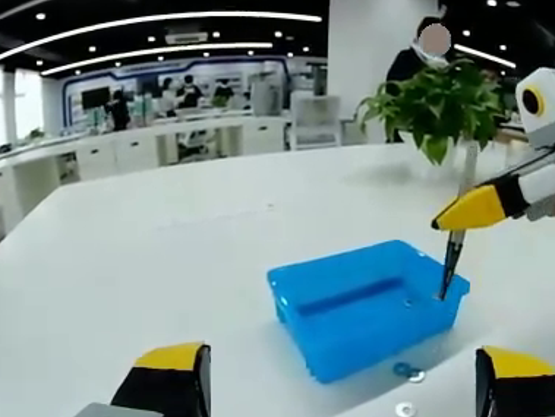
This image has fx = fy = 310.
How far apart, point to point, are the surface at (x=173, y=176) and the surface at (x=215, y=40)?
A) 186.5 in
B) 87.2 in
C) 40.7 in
A
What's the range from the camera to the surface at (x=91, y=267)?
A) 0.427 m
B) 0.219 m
A
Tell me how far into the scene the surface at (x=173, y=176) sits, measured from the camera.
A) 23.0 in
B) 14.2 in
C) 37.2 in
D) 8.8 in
C
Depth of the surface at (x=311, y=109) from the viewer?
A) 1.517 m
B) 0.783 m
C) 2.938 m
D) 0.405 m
C
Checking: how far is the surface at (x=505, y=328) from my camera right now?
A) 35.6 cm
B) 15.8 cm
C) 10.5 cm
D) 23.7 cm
D
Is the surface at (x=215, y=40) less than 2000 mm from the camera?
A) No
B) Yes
A
